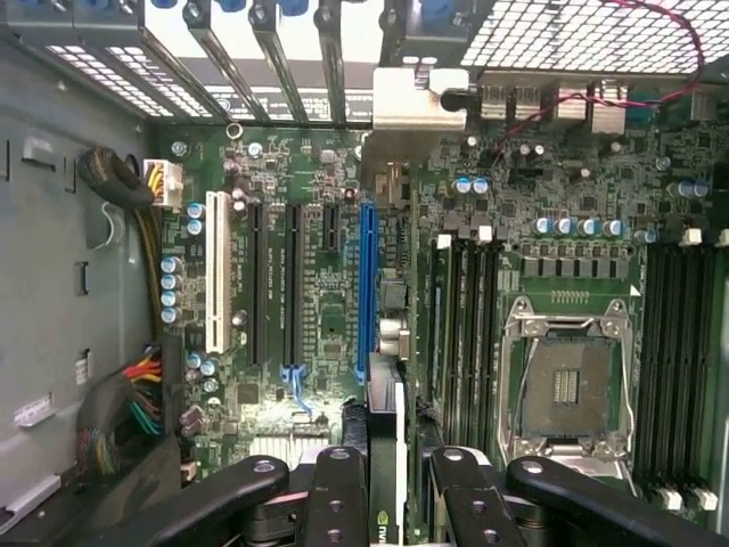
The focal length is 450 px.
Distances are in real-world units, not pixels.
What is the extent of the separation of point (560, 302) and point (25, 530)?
258mm

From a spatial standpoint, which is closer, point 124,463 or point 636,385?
point 124,463

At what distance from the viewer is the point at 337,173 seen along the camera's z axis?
0.812 feet

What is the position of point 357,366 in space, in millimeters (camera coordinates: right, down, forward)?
(-4, 48, 247)

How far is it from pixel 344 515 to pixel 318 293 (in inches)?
6.93

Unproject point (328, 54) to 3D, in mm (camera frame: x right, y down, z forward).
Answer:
(-12, -79, 156)

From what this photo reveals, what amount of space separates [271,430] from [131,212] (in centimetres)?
13.9

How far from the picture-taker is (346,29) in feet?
0.467

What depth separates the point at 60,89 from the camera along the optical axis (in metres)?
0.172

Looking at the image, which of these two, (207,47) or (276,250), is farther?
(276,250)

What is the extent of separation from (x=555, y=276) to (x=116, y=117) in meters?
0.242

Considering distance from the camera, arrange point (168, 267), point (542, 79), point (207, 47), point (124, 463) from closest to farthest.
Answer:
point (207, 47)
point (124, 463)
point (542, 79)
point (168, 267)

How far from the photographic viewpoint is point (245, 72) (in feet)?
0.575

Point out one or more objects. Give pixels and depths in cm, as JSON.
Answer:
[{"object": "empty silvery processor socket", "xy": [566, 386], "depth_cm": 25.7}, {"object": "gpu", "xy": [384, 457], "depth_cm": 12.6}]

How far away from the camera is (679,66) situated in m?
0.204

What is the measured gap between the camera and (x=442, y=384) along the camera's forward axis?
0.254 m

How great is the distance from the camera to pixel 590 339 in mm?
254

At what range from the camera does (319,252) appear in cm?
25.0
